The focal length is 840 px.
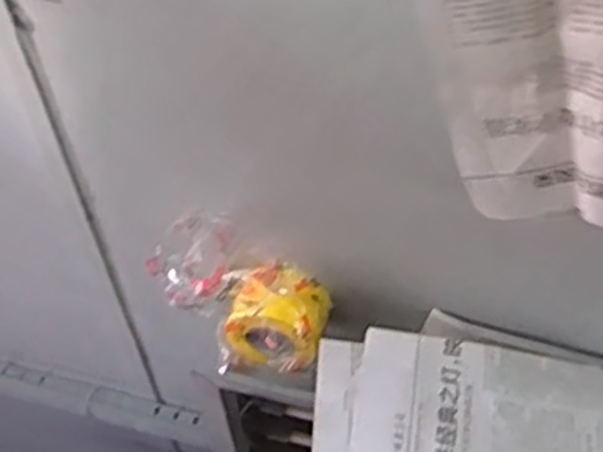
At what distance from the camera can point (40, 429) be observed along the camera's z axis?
1518 millimetres

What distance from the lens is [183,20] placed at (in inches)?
19.31

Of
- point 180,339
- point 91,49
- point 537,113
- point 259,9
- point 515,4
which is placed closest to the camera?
point 515,4

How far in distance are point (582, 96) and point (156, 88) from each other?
27.4cm

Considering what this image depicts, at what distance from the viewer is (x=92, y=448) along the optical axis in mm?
1509

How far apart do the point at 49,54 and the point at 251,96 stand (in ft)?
0.43

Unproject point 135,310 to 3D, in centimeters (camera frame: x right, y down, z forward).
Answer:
(-16.4, 8.4, 84.0)

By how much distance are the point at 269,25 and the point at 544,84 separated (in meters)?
0.16

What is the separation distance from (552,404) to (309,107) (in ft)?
0.96

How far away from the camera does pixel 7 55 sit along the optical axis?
1.822ft

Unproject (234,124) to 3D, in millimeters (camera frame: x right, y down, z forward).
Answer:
(-45, -68, 565)

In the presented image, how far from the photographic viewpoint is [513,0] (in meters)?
0.38

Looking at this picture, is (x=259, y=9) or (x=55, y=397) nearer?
(x=259, y=9)

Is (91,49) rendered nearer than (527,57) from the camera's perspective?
No

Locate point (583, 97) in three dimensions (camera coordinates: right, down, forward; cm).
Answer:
(13.8, -6.3, 40.4)

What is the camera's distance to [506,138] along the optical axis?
43.7 centimetres

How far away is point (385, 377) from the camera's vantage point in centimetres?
63.2

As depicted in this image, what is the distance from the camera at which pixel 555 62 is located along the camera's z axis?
399 millimetres

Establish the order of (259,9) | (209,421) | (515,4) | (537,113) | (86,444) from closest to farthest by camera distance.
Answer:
(515,4)
(537,113)
(259,9)
(209,421)
(86,444)

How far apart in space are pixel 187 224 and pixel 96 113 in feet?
0.38

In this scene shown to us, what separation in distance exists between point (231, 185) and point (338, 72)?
0.15m

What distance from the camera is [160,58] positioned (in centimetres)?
52.6

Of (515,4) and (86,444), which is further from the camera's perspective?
(86,444)
